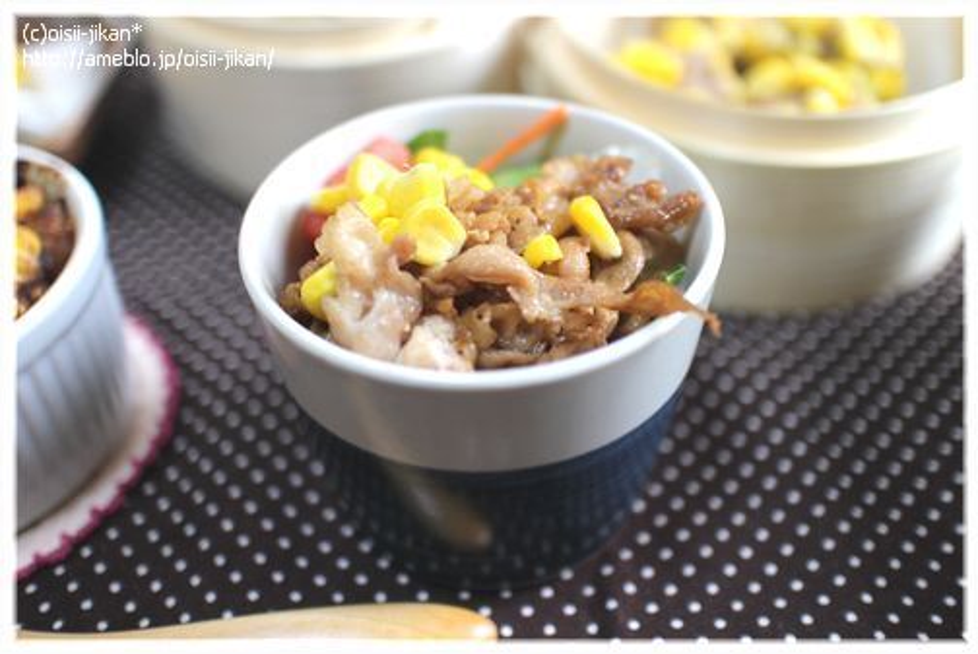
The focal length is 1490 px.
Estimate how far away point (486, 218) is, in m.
0.279
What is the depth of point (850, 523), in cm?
32.3
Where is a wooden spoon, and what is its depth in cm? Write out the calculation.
Pixel: (325, 623)
Edges: (18, 635), (488, 620)
Span in the image = sqrt((488 - 18)^2 + (635 - 620)^2) = 470 px
Actual span: about 8.9 cm
Distance from the camera = focal length * actual span / span in the image = 1490 * 8.9 / 470 = 28.2 cm
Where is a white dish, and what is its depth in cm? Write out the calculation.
Pixel: (476, 398)
Edges: (243, 278), (693, 344)
Span in the image = sqrt((693 - 243)^2 + (344 - 278)^2) = 455 px
Actual span: about 8.2 cm
Distance from the camera = focal length * actual span / span in the image = 1490 * 8.2 / 455 = 26.9 cm
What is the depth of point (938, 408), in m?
0.349
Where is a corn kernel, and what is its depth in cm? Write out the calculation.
Pixel: (433, 231)
Edges: (416, 202), (449, 259)
Span in the image = sqrt((449 - 416)^2 + (259 - 202)^2) = 66 px
Actual span: about 1.2 cm
Distance from the camera = focal length * actual span / span in the image = 1490 * 1.2 / 66 = 27.1 cm
